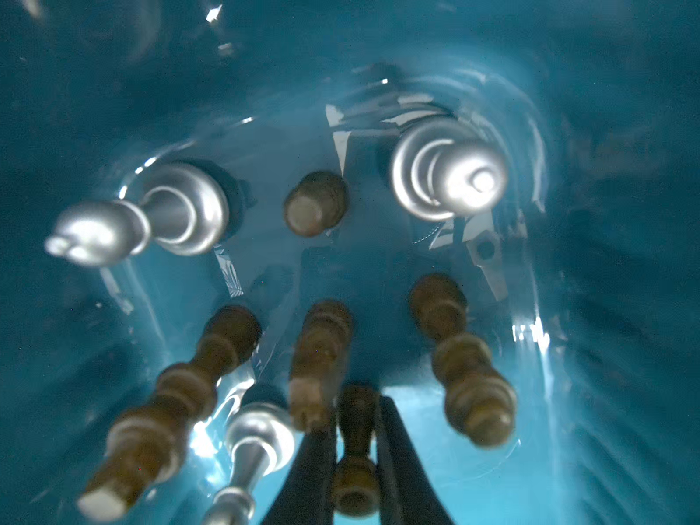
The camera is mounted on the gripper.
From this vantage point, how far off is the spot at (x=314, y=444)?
Its depth is about 7.5 centimeters.
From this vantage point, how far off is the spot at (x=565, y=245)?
Its depth is about 7.8 centimeters.
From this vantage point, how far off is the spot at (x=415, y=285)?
Its depth is about 9.0 centimeters.
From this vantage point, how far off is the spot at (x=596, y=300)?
Its depth is about 7.3 centimeters.
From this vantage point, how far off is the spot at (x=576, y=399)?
Its depth is about 9.2 centimeters.
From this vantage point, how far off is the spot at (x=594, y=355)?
Its depth is about 7.8 centimeters.
